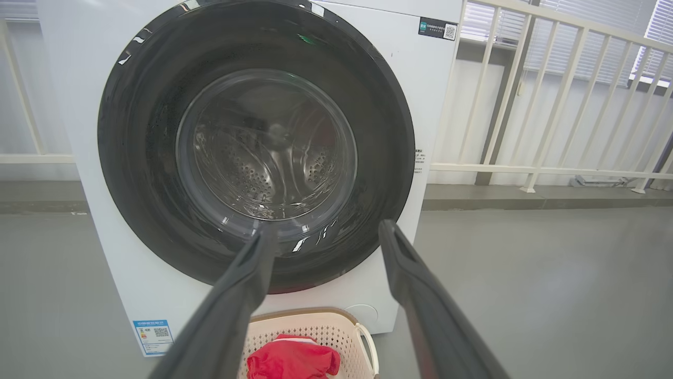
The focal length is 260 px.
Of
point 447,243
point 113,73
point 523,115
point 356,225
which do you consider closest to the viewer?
point 113,73

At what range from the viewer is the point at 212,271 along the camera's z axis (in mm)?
451

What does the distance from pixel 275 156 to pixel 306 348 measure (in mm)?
393

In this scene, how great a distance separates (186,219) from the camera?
0.427 metres

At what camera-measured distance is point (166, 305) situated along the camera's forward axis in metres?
0.493

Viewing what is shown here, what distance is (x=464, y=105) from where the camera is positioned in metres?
1.420

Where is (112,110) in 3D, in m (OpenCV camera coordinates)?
(-0.294, -0.095, 0.328)

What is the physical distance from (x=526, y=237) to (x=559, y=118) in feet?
2.651

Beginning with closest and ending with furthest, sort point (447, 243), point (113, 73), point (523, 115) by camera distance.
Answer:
point (113, 73) < point (447, 243) < point (523, 115)

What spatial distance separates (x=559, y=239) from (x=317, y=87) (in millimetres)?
1356

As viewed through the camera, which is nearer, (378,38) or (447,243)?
(378,38)

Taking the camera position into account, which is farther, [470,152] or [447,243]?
[470,152]

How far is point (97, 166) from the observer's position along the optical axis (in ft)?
1.245

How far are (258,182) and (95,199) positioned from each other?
0.840ft

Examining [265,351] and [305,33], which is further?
[265,351]

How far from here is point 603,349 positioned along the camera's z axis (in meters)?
0.619

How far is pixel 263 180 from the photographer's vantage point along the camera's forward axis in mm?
494

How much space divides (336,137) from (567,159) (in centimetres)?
192.4

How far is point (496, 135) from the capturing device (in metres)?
1.504

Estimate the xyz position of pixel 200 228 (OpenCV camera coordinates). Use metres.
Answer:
(-0.233, 0.079, 0.440)

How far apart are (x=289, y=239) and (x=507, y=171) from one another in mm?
1602

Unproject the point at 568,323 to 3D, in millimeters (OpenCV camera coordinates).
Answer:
(672, 406, 705)

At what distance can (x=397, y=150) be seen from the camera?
421 mm
